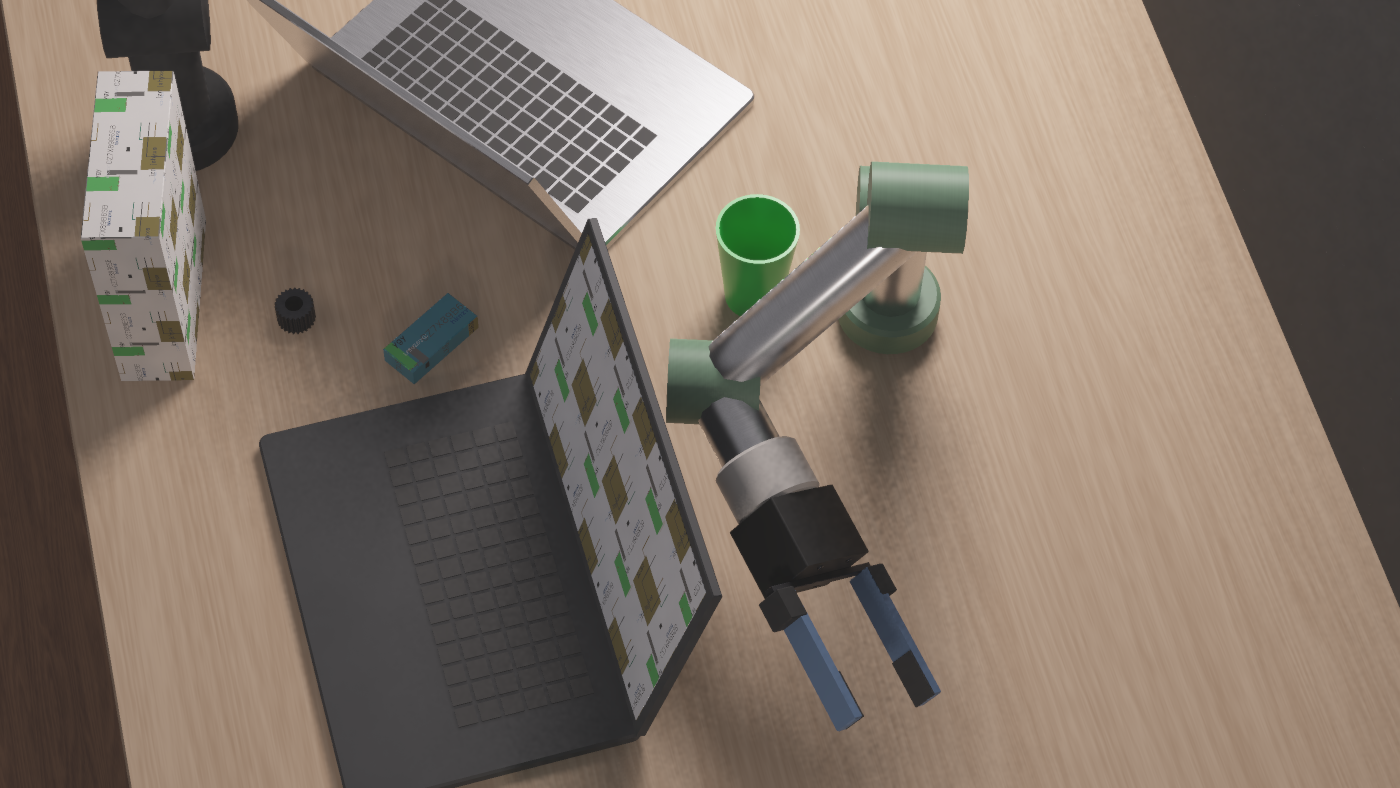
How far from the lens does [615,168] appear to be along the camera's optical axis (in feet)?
8.487

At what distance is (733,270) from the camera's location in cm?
245.4

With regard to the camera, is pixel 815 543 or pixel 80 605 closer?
pixel 815 543

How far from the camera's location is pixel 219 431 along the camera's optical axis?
2.452 metres

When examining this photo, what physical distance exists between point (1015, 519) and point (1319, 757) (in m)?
0.315

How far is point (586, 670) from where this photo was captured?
232.7 cm

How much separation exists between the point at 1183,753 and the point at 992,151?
60.5cm

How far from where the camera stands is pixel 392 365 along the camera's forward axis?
2485mm

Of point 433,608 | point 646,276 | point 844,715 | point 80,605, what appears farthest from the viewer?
point 80,605

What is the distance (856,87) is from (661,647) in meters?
0.660

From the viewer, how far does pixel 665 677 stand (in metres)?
2.232

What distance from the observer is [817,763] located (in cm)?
230.3

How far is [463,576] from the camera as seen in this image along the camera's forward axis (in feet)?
7.777

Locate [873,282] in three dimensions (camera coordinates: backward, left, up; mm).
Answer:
(-2215, -133, 85)

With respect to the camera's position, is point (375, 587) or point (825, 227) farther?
point (825, 227)

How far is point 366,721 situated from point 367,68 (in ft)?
1.767

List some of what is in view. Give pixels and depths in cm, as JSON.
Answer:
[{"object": "laptop", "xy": [533, 98], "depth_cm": 262.7}]

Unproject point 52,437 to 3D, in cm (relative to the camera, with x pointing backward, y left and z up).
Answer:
(-332.1, 74.2, -5.0)
